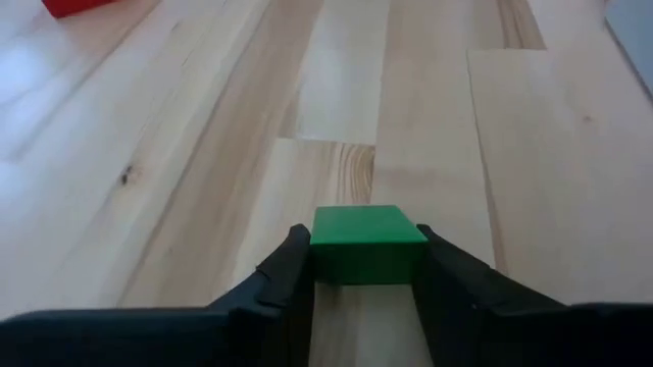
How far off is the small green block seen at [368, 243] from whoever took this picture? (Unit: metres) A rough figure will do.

0.09

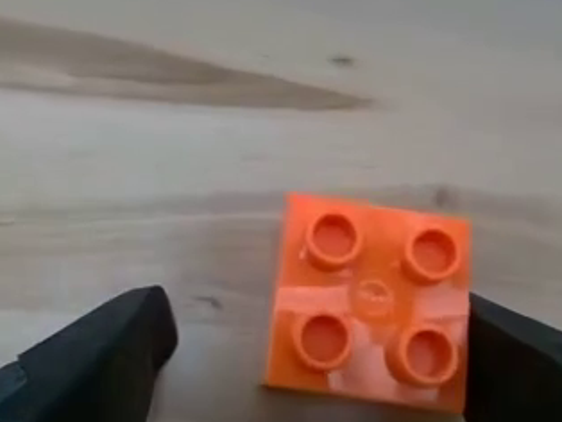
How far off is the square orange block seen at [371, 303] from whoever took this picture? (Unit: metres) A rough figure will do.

0.09

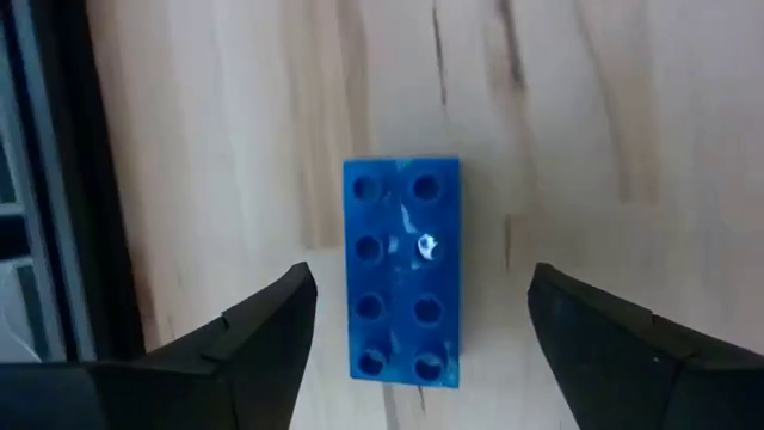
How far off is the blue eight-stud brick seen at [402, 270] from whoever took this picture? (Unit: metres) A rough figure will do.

0.11

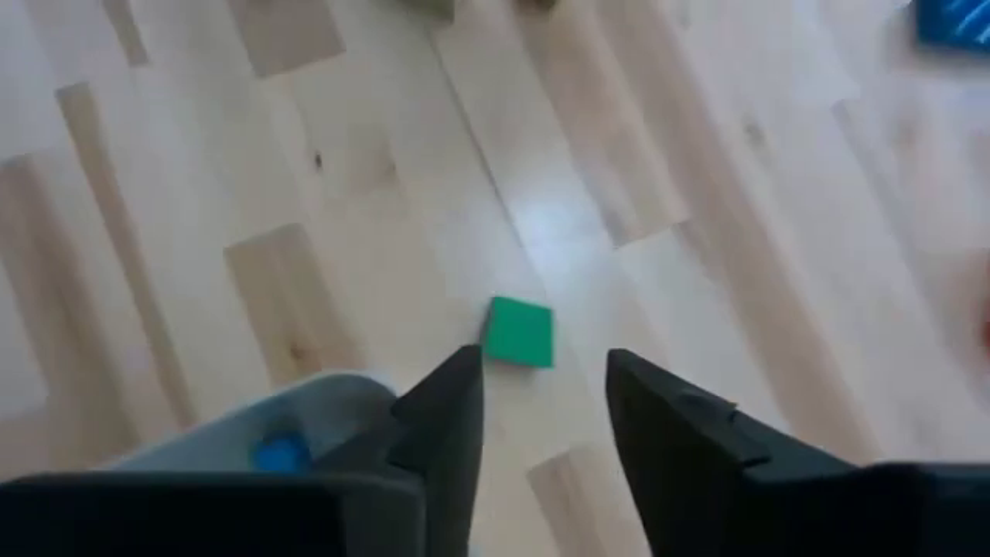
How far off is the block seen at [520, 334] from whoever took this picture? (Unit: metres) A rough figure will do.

0.24

